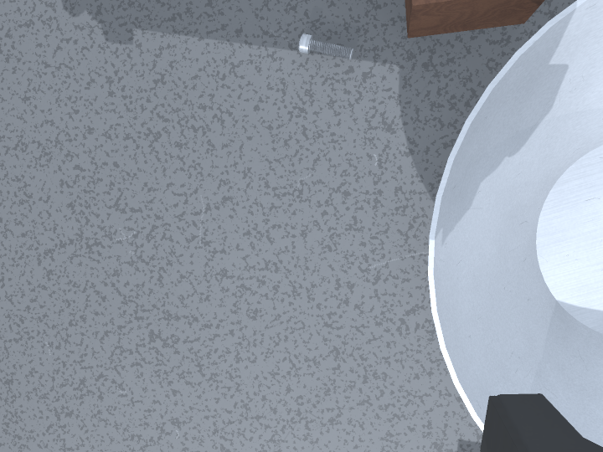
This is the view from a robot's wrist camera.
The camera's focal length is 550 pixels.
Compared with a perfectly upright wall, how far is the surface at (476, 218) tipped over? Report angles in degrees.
34
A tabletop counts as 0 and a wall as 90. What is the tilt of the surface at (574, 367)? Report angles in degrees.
53
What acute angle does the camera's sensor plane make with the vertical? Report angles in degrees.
80
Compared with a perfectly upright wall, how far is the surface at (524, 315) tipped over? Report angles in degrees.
37
